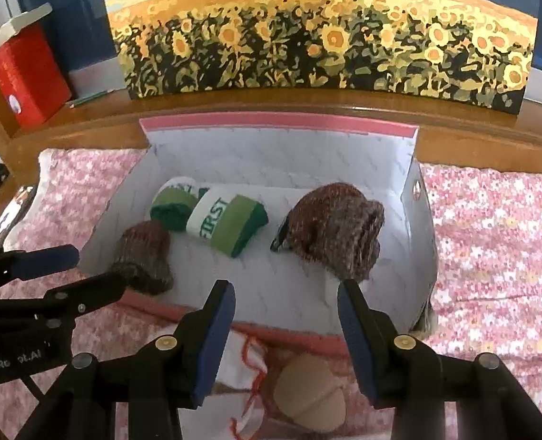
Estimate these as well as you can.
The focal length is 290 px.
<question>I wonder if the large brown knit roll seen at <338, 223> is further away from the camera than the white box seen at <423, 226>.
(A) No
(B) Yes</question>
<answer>A</answer>
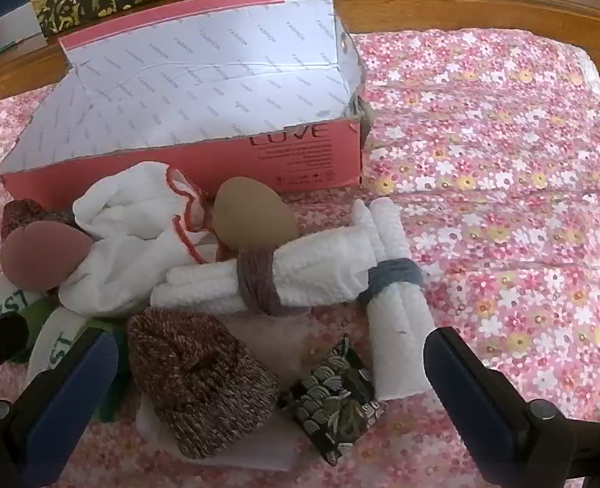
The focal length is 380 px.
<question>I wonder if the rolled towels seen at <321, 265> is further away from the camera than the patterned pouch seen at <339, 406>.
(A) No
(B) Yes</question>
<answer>B</answer>
